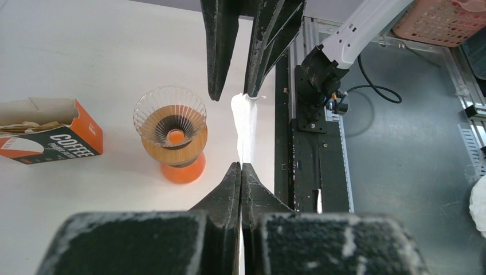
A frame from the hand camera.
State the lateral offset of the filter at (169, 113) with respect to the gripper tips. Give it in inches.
left 4.6
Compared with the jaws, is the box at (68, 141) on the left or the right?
left
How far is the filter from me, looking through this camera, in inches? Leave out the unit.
15.3
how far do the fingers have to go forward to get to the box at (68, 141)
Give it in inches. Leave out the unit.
6.9
